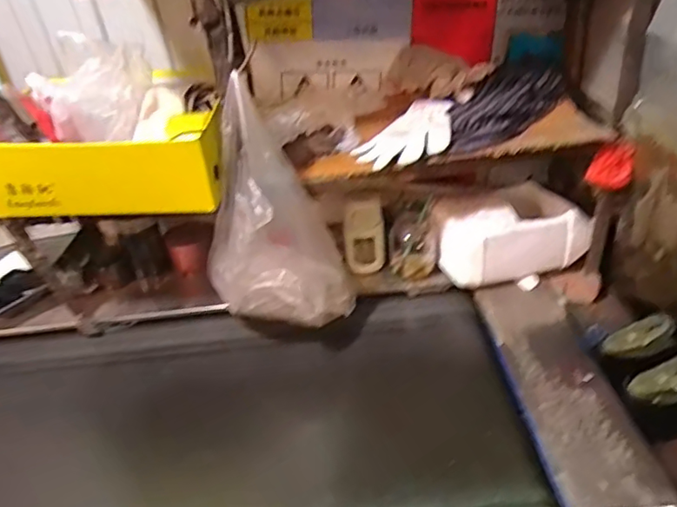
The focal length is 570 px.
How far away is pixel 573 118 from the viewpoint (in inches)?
37.13

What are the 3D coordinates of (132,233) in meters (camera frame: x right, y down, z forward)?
(-0.411, -0.041, 1.141)

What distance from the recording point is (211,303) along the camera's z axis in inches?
41.51

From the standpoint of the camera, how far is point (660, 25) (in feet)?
2.53

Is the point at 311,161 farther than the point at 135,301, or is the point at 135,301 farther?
the point at 135,301

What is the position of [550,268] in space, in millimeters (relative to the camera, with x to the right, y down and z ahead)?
(389, 28, 1028)

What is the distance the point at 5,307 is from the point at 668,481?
3.584 ft

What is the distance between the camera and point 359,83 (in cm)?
105.9

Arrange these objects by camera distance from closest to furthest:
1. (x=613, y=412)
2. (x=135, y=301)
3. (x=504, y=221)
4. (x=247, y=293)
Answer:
1. (x=613, y=412)
2. (x=247, y=293)
3. (x=504, y=221)
4. (x=135, y=301)

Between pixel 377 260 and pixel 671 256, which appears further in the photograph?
pixel 377 260

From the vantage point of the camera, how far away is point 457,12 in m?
1.03

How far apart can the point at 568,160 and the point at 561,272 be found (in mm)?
211

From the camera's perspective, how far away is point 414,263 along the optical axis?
106.6 cm

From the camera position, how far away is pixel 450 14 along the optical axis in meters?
1.03

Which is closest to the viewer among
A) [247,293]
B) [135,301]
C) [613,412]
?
[613,412]

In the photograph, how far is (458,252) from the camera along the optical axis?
1.01 metres

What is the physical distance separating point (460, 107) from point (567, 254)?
1.110ft

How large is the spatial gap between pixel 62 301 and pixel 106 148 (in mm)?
428

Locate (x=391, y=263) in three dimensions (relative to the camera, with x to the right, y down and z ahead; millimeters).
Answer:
(103, 19, 1093)

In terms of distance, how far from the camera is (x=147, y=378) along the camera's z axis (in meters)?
0.99

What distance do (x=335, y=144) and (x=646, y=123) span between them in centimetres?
47.9

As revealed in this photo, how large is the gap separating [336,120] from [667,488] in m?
0.77

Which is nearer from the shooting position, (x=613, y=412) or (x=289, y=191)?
(x=613, y=412)
